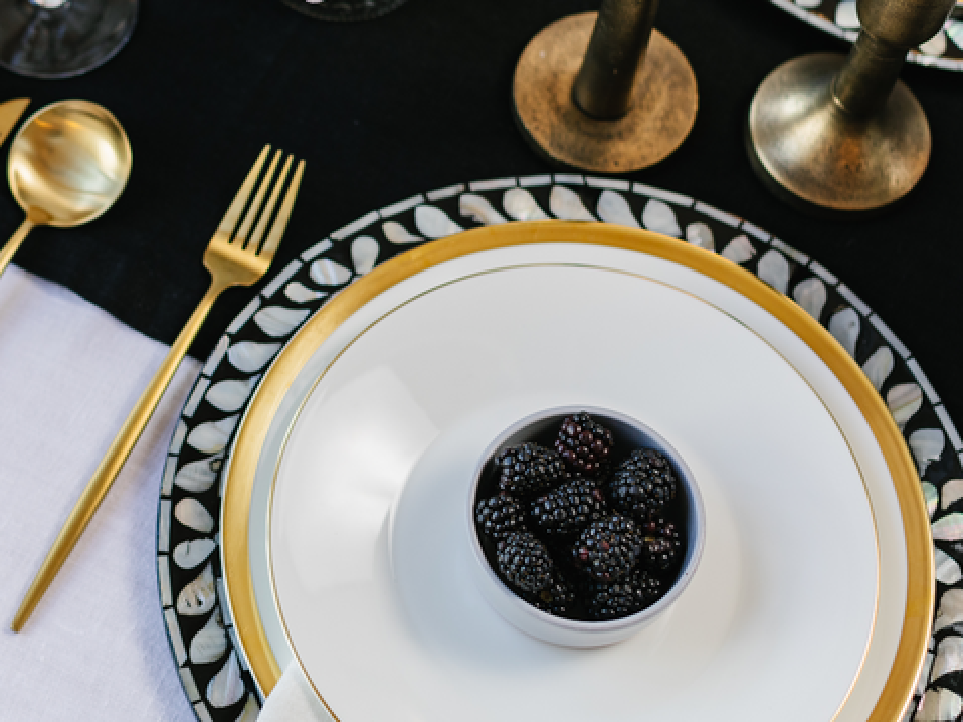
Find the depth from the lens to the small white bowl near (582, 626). 55.3 centimeters
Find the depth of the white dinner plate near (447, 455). 60.6 centimeters
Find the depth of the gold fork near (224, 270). 67.0 centimeters
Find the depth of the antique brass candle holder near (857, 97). 67.8 centimeters
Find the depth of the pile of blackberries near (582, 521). 57.2 centimeters
